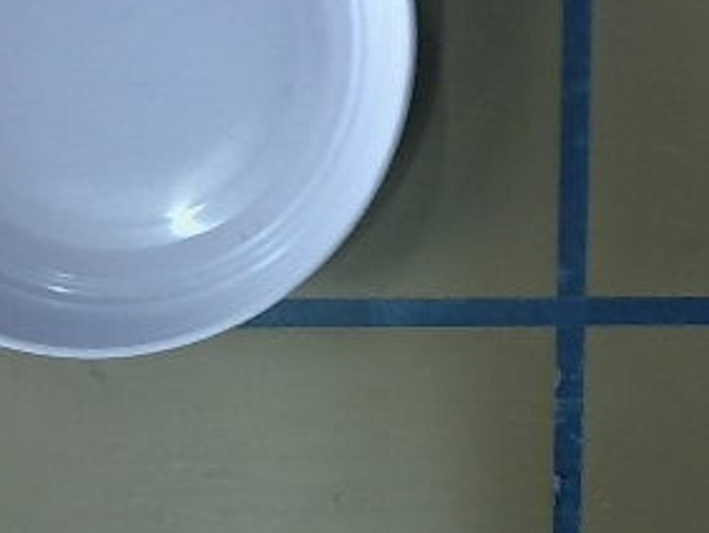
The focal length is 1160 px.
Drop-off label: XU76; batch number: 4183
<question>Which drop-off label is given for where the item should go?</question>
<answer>The drop-off label is XU76.</answer>
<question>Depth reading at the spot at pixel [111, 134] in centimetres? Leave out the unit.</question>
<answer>39.7</answer>
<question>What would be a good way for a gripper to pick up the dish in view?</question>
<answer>Pinch it by its rim</answer>
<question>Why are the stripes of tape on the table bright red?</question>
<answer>The stripes on the table aren't red; they are blue.</answer>
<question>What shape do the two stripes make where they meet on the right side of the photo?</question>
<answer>A cross</answer>
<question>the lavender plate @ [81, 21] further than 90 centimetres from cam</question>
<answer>no</answer>
